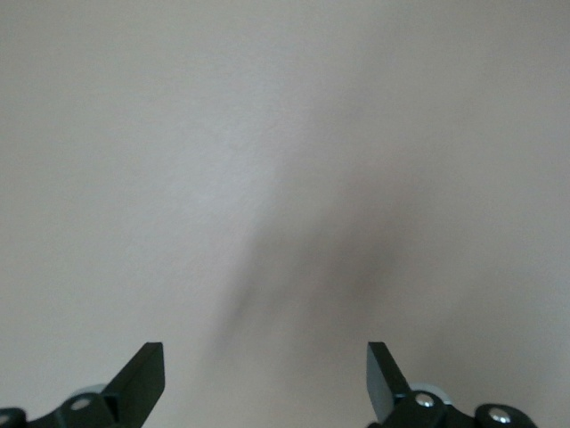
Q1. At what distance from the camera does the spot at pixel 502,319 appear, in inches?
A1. 11.9 inches.

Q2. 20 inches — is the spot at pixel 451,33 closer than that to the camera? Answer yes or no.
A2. Yes.

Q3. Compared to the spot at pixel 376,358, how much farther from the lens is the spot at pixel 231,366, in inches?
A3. 6.4 inches.

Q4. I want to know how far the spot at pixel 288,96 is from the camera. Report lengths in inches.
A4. 11.0 inches.

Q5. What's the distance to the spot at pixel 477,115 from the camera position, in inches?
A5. 11.3 inches.

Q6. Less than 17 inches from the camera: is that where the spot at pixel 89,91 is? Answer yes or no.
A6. Yes.

